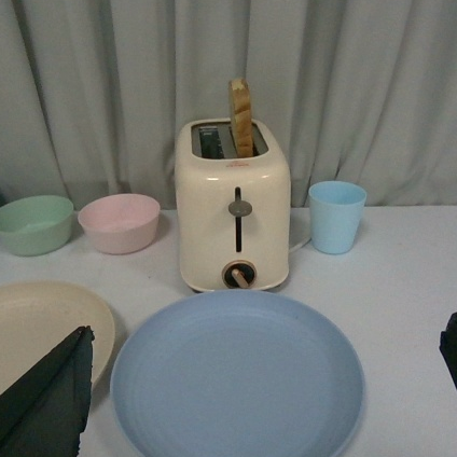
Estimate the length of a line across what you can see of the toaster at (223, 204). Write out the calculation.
True span ≈ 12.6 cm
Edge pixels: (176, 205), (289, 203)
Apparent span = sqrt((289 - 176)^2 + (205 - 203)^2) = 113 px
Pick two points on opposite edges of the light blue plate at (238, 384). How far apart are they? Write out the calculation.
True span ≈ 22.3 cm
Edge pixels: (111, 388), (363, 388)
Apparent span = 363 - 111 = 252 px
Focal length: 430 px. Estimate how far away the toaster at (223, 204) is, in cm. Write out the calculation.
Distance = focal length * true span / apparent span = 430 * 12.6 / 113 = 47.9 cm
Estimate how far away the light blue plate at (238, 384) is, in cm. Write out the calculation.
Distance = focal length * true span / apparent span = 430 * 22.3 / 252 = 38.1 cm
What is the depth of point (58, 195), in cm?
69.7
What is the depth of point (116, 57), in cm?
58.3
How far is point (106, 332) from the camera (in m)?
0.44
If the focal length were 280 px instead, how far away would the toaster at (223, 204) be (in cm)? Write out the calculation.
Distance = focal length * true span / apparent span = 280 * 12.6 / 113 = 31.2 cm
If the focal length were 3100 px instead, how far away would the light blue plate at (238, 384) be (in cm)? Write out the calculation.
Distance = focal length * true span / apparent span = 3100 * 22.3 / 252 = 274.3 cm
